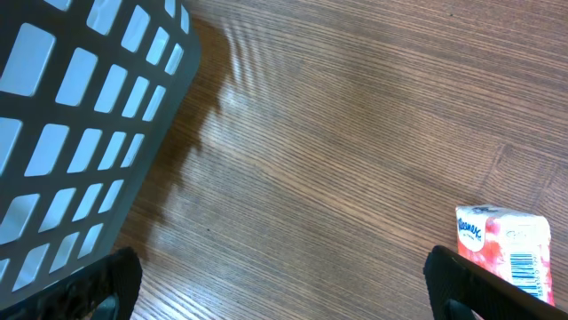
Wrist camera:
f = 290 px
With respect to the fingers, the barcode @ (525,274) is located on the right.
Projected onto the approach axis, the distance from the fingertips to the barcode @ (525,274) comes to 4.5 cm.
